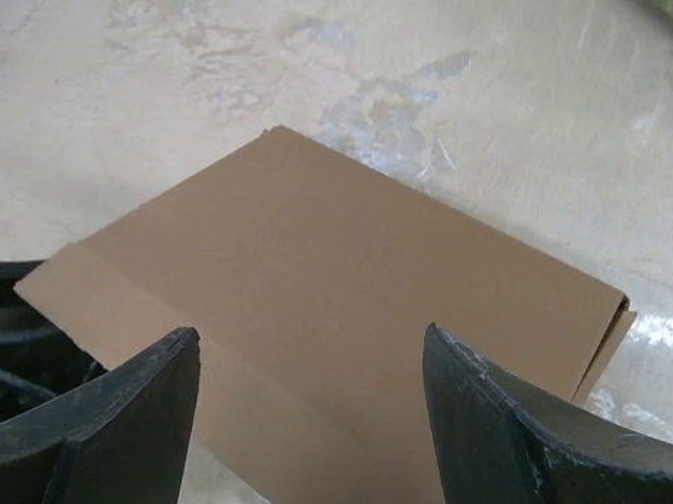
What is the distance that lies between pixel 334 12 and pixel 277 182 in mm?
140

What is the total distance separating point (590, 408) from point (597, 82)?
0.531 feet

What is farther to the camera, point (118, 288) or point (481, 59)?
point (481, 59)

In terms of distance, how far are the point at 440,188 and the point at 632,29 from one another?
0.123 meters

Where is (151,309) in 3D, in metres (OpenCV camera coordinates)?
(-0.071, 0.022, 0.211)

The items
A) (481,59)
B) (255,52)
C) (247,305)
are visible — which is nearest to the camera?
(247,305)

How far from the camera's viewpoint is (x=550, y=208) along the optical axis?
0.937ft

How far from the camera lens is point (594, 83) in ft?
0.959

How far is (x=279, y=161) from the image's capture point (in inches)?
11.55

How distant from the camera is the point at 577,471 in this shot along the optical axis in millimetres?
62

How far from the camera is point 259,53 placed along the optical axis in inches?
14.43

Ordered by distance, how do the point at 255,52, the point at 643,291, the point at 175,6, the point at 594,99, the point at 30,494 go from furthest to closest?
the point at 175,6 → the point at 255,52 → the point at 594,99 → the point at 643,291 → the point at 30,494

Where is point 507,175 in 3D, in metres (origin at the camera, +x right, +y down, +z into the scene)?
(0.088, -0.039, 0.297)

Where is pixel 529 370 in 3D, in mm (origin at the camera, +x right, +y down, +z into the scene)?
(70, 43, 206)

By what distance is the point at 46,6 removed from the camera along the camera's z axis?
1.473 feet

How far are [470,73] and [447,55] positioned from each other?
0.018m

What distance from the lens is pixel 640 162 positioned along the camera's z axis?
277 millimetres

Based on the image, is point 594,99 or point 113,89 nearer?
point 594,99

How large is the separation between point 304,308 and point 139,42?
0.942ft

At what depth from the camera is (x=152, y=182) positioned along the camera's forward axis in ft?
1.223

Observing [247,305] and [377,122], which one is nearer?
[247,305]

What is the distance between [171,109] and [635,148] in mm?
281

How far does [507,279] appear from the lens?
24.1 cm
